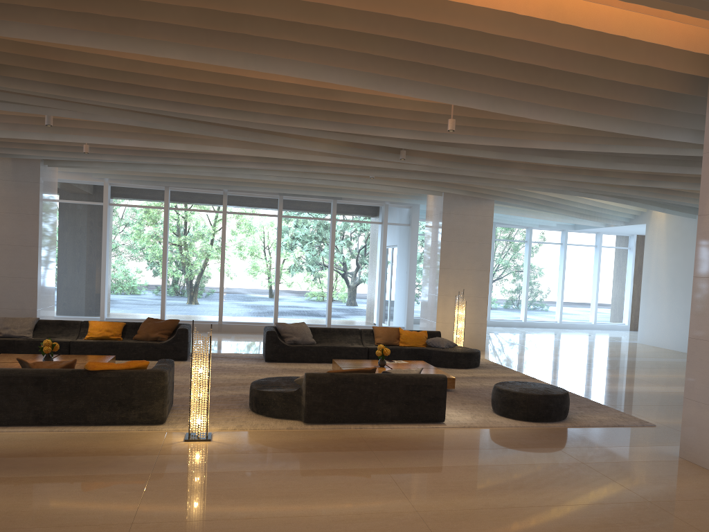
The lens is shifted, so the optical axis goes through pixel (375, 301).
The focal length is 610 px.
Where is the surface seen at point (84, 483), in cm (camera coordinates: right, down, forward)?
(-227, 142, 479)

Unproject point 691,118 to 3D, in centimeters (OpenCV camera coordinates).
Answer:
(362, -210, 704)

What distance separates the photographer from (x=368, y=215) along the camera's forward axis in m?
16.3

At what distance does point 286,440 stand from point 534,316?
16.9m

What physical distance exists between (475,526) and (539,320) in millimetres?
18247

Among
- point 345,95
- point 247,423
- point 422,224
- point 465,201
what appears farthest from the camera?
point 422,224

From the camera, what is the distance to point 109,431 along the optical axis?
6253 mm

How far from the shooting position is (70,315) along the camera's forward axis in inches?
583

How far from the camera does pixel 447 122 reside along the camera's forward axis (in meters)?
7.79

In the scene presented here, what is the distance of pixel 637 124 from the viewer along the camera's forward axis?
7.17m

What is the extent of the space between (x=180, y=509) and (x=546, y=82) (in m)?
5.06

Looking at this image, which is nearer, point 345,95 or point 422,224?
point 345,95

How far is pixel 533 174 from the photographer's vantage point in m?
10.5

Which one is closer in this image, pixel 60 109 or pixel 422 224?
pixel 60 109

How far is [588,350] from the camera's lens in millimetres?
15485

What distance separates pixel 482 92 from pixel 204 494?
4.49m

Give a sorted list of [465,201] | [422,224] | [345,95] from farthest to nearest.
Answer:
[422,224] → [465,201] → [345,95]

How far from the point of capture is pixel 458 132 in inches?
313

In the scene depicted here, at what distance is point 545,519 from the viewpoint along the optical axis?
4556 millimetres

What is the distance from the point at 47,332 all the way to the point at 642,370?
448 inches

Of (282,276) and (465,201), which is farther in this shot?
(282,276)

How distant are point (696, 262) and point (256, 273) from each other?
11.4 meters

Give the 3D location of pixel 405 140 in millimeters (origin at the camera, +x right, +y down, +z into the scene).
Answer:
(415, -2256, 8597)
